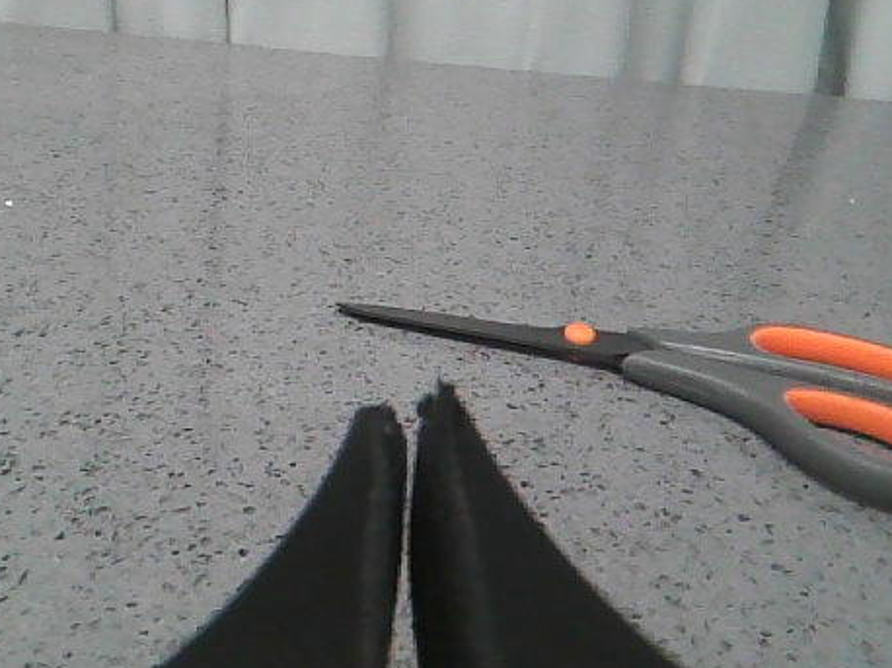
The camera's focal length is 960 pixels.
To center on the whole scissors at (707, 367), the arm must translate right.
The approach-axis offset between the TCP and the whole scissors at (707, 367) is 6.5 inches.
